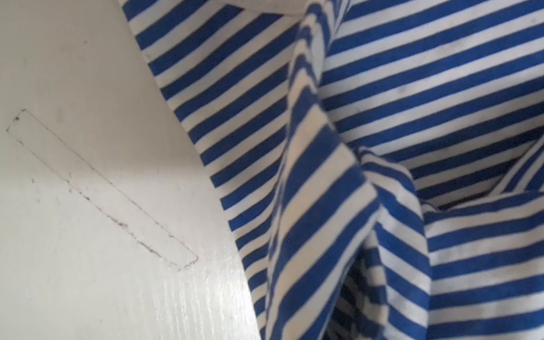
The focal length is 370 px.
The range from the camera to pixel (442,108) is 5.5 in.
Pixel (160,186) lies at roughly 6.4 in from the camera.
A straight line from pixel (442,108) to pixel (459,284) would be 2.5 in long.
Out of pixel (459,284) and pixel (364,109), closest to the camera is pixel (459,284).
